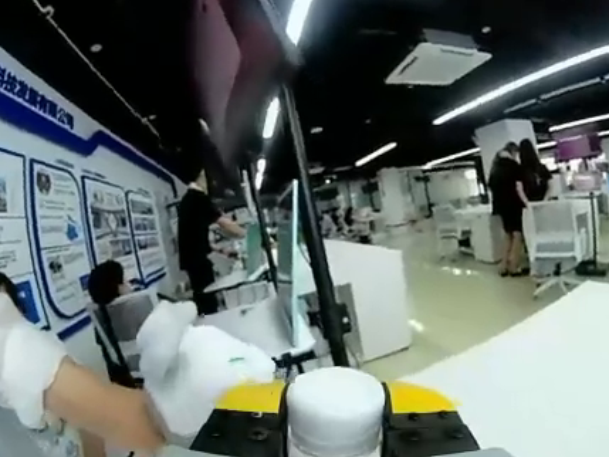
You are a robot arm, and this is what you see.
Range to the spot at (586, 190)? 2.06 m.
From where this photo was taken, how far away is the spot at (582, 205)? 2.13 m.
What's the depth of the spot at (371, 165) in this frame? 5.45 m.
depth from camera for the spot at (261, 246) 1.55 m.
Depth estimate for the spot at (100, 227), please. 2.41 m.
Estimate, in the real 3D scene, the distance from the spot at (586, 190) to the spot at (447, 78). 2.05 m.
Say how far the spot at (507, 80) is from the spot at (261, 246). 4.12 m.
